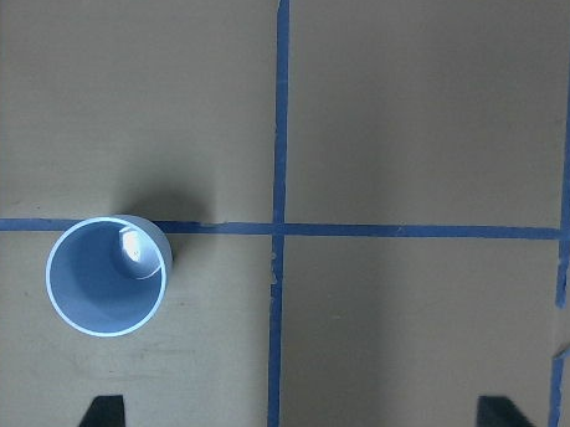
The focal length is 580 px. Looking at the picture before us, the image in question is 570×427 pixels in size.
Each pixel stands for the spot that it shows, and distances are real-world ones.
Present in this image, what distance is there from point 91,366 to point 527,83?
0.43 m

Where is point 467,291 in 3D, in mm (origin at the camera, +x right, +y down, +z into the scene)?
(154, 65, 497)

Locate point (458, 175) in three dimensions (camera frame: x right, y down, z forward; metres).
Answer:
(0.144, -0.032, 0.489)

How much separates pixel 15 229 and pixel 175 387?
19.0 centimetres

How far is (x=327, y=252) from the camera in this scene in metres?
0.49

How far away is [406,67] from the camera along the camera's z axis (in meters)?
0.48

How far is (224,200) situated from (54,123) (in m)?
0.15

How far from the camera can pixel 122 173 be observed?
1.543ft

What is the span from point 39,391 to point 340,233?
288mm

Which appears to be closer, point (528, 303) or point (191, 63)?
point (191, 63)

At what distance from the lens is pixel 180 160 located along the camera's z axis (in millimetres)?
473

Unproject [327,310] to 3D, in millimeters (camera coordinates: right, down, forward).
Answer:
(35, 82, 491)

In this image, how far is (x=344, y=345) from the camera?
0.49 metres

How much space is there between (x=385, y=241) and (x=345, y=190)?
0.06 metres

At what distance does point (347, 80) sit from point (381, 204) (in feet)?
0.35

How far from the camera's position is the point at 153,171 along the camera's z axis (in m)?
0.47

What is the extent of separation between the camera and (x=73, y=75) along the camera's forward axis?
1.510 ft

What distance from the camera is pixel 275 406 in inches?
19.48

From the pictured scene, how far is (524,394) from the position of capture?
1.668ft
